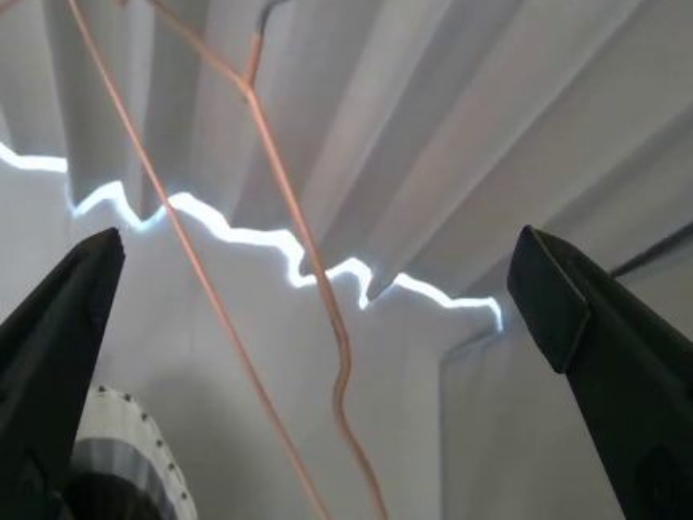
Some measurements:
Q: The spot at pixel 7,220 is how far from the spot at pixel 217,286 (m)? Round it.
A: 0.51 metres.
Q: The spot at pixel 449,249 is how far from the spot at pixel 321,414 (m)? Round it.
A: 0.48 metres.
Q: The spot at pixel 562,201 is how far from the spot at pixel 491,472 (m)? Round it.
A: 0.56 metres.
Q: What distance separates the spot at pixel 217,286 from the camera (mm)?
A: 1235 millimetres.
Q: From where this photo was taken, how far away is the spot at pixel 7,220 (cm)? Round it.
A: 111 centimetres.
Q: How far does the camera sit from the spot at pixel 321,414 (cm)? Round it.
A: 118 centimetres.
